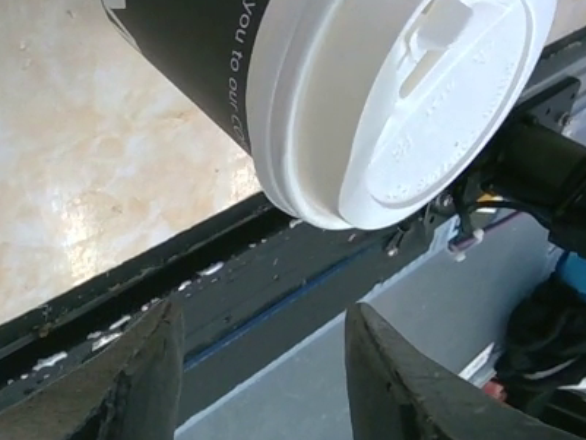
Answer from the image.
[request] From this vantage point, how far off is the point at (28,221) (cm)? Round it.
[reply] About 23 cm from the camera.
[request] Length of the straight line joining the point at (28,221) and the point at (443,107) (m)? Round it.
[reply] About 0.16 m apart.
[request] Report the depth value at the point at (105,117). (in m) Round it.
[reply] I'd say 0.23 m.
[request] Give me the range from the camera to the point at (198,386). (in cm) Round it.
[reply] The depth is 37 cm.
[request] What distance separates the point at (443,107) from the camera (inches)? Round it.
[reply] I'd say 6 in.
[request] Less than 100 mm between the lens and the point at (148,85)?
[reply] nope
